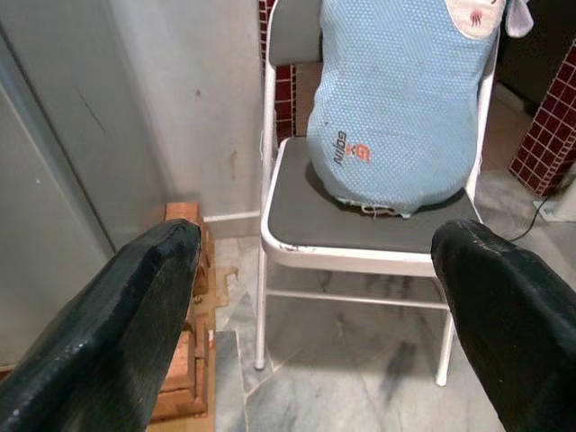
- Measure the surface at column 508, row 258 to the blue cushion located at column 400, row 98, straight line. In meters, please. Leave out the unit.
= 0.582
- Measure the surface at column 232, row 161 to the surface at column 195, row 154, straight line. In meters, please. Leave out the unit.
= 0.098
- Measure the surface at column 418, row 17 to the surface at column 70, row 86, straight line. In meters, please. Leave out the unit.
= 0.532
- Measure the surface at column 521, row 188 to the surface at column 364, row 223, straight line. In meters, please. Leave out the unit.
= 1.018
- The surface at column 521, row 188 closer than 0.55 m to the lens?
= no
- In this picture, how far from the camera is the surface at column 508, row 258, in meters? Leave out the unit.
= 0.072
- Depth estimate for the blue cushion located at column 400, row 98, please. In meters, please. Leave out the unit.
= 0.599
